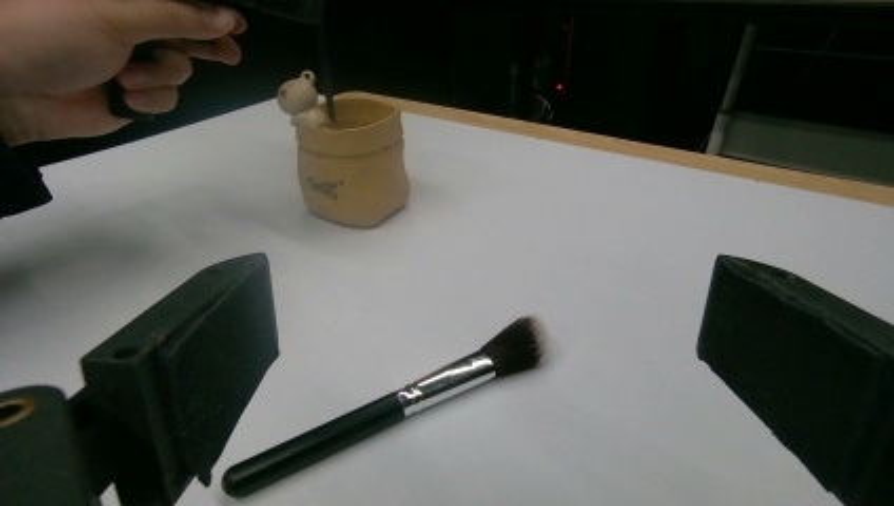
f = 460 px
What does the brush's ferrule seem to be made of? It seems to be made of shiny, silver-coloured metal.
What is the depth value of the pot seen at x=351, y=159? Measure in meters. 0.310 m
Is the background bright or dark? The background beyond the table is mostly dark.
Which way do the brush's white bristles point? The bristles are mostly dark, not white, and they point to the right and slightly up.
Would the pot seen at x=351, y=159 go between two walls 0.2 m apart? Yes
